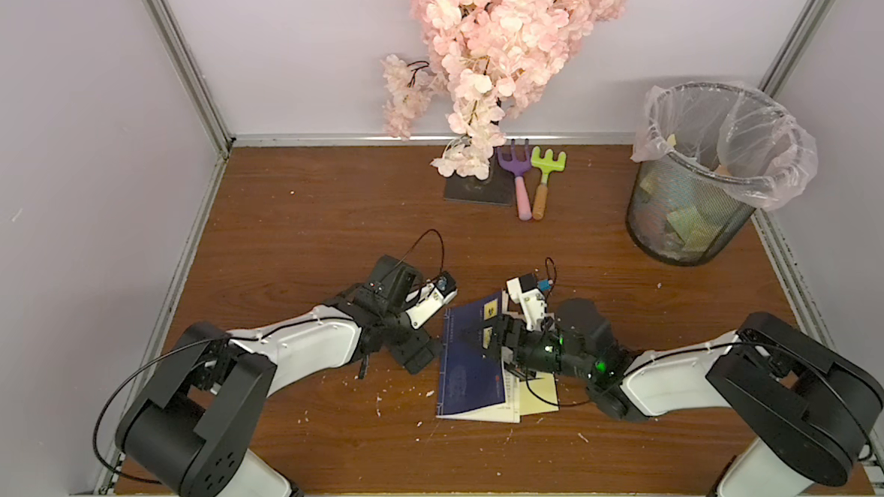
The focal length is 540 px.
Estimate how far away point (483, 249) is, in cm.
105.0
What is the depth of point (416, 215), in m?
1.10
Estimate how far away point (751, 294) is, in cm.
98.6
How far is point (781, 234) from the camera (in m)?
1.13
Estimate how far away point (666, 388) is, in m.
0.61
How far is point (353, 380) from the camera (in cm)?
89.2
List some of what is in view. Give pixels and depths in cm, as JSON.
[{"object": "clear plastic bin liner", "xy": [735, 138], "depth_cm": 95.7}, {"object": "black mesh trash bin", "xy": [709, 157], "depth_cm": 103.3}, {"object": "pink cherry blossom tree", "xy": [490, 1], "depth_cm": 67.4}, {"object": "purple fork pink handle", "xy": [515, 165], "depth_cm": 118.4}, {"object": "green rake wooden handle", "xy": [546, 163], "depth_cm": 118.4}]
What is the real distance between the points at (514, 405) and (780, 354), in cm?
42.9
